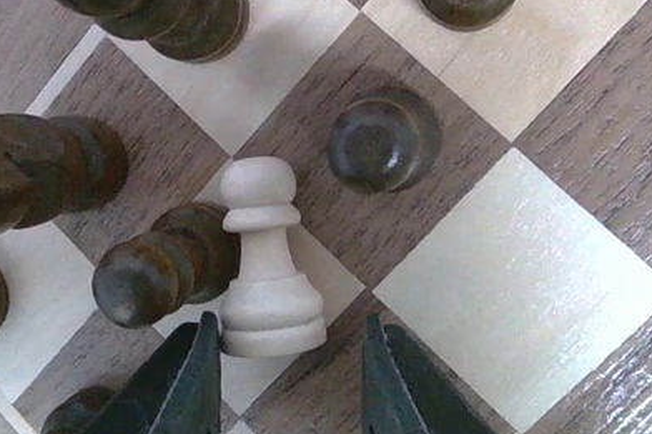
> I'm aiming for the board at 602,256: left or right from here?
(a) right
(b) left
(a)
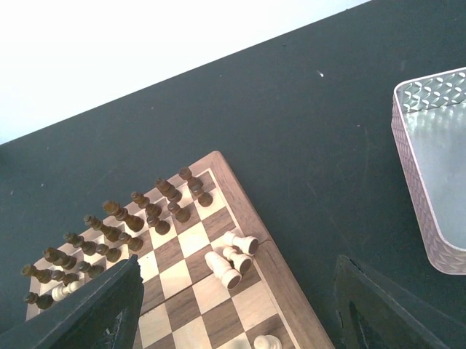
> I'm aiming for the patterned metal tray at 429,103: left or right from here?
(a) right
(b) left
(a)
